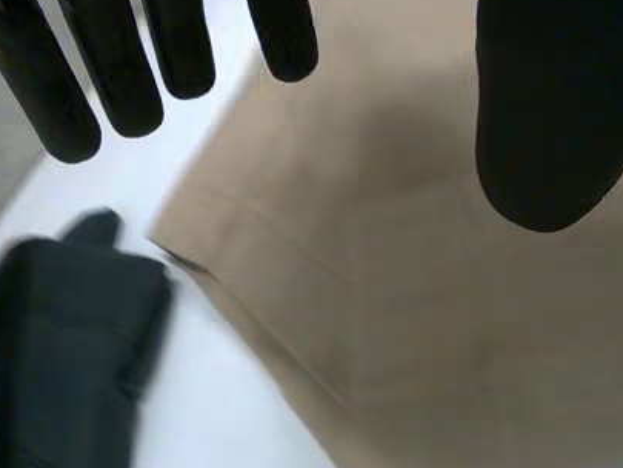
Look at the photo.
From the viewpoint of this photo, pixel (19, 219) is 0.51 m away.
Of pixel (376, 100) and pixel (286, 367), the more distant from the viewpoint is pixel (376, 100).
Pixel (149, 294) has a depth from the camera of 0.26 m.
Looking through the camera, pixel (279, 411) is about 0.20 m away.
